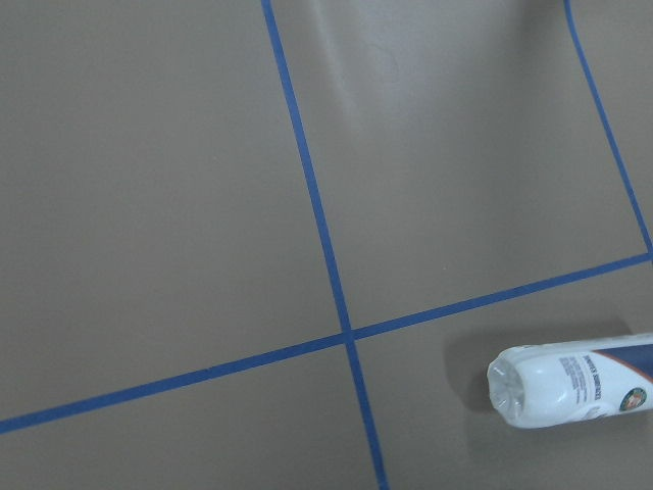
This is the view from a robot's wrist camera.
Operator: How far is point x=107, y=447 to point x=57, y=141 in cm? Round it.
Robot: 24
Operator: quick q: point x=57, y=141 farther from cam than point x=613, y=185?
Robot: no
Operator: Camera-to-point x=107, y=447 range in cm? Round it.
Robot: 34
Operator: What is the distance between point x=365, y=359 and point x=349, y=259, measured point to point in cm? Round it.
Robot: 9
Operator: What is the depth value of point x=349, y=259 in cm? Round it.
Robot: 42
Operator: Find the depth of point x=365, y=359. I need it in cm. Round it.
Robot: 41
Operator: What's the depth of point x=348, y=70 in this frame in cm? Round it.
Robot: 47
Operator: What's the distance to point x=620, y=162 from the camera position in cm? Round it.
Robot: 54
